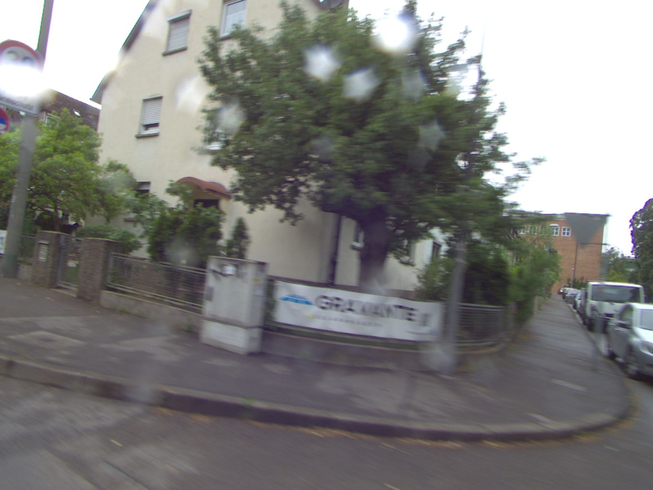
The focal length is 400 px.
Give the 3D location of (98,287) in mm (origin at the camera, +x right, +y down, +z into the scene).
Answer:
(-4321, 765, 7394)

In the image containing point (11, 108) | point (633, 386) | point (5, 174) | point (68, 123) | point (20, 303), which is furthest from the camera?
point (68, 123)

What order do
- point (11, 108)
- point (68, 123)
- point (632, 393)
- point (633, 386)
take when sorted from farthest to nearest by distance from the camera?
point (68, 123) → point (633, 386) → point (632, 393) → point (11, 108)

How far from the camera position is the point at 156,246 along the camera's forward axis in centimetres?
683

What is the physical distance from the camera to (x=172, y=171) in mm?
12307

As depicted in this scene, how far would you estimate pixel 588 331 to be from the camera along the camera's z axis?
54.4 feet

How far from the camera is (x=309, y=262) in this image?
956 centimetres

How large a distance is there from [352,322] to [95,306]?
15.7 feet

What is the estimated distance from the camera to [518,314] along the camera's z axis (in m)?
11.2

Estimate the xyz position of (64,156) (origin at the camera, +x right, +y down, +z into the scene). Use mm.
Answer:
(-6451, -2103, 9672)

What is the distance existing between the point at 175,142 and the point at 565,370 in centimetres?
1151

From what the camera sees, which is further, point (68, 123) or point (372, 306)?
point (68, 123)

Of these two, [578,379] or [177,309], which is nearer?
[177,309]

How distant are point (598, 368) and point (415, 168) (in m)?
5.85

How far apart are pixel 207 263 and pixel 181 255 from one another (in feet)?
1.96

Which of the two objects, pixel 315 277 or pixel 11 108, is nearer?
pixel 11 108

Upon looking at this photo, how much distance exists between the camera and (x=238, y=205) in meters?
10.9

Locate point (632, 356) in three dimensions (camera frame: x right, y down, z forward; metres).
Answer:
(6.20, 2.18, 8.44)

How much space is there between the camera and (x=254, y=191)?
6128mm

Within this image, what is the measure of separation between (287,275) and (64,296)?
4.73 meters

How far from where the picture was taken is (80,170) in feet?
32.4

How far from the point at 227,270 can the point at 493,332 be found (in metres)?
4.79

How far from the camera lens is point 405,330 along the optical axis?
5719 mm
